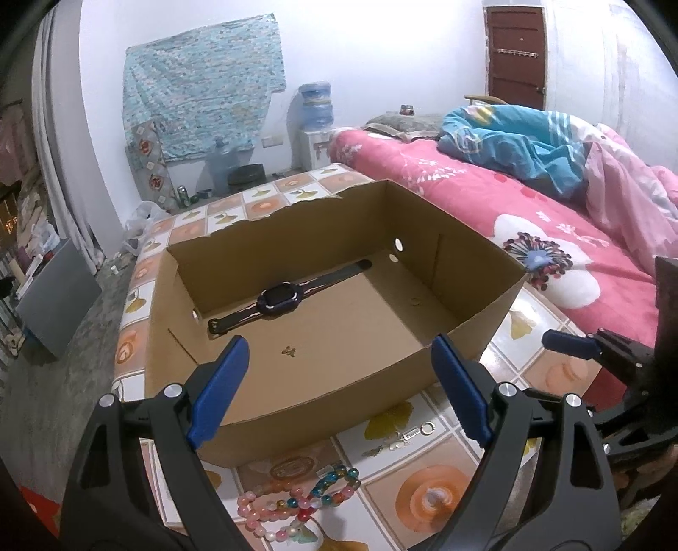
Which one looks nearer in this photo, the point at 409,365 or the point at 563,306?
the point at 409,365

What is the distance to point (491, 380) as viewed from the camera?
0.243 ft

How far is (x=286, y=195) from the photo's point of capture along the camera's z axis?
0.59m

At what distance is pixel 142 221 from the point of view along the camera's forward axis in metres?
1.30

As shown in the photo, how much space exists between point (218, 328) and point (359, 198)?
0.790 ft

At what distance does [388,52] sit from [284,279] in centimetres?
236.3

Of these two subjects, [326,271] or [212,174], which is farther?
[212,174]

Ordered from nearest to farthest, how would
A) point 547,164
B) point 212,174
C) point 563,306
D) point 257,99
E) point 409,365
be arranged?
1. point 409,365
2. point 563,306
3. point 547,164
4. point 257,99
5. point 212,174

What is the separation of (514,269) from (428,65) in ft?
8.62

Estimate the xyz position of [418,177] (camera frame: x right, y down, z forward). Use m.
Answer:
(0.177, -0.210, 0.551)

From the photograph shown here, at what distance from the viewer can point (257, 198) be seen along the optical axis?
0.60 m

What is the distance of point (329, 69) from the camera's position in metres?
1.64

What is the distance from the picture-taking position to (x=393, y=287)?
0.33 meters

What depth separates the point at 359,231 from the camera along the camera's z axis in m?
0.35

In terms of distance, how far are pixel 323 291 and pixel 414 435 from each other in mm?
205

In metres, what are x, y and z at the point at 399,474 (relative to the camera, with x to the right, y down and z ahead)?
(0.049, 0.172, 0.165)

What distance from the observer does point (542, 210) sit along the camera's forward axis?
1.384 feet
